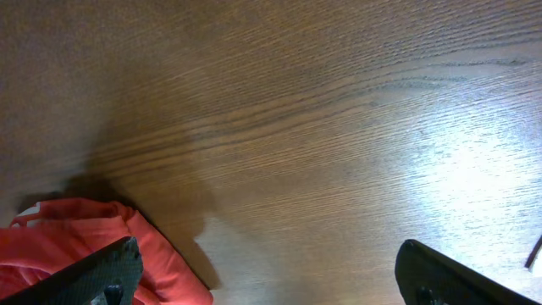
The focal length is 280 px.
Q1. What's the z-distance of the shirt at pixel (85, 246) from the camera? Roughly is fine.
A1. Approx. 24 centimetres

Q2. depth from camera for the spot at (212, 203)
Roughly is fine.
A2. Approx. 28 centimetres

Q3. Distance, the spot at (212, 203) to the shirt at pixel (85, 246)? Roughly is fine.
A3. Approx. 12 centimetres

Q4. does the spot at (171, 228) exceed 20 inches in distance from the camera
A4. No

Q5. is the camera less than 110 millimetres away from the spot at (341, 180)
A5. No

